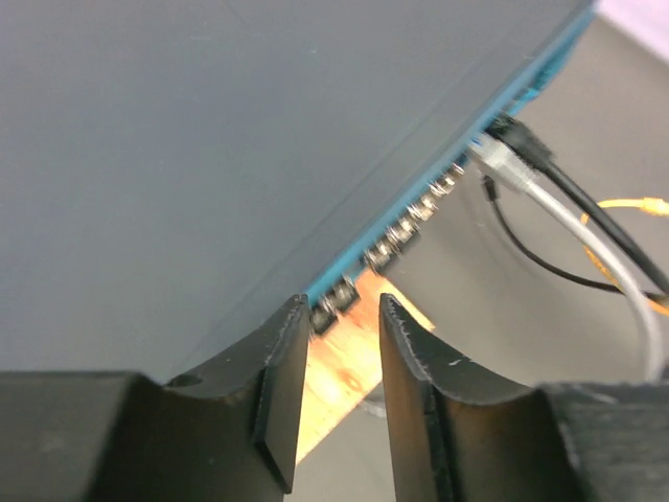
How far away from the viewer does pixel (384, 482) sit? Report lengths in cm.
It's about 42.3 centimetres away.

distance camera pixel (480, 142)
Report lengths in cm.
About 18.3 centimetres.

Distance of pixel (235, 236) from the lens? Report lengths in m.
Estimated at 0.174 metres.

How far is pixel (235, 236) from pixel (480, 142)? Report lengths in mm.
Somewhere around 116 millimetres.

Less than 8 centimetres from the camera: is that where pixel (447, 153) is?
No

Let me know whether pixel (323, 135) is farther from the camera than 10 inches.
No

